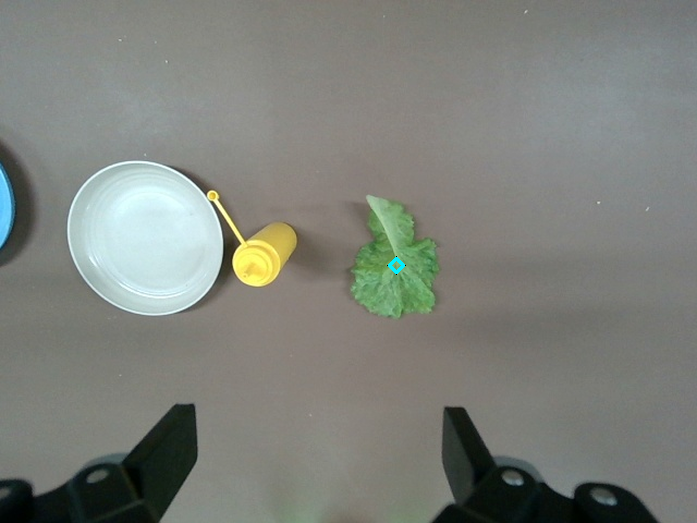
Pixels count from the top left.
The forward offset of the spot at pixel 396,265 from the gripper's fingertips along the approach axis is 375mm.
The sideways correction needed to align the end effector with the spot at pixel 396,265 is 72mm to the right.
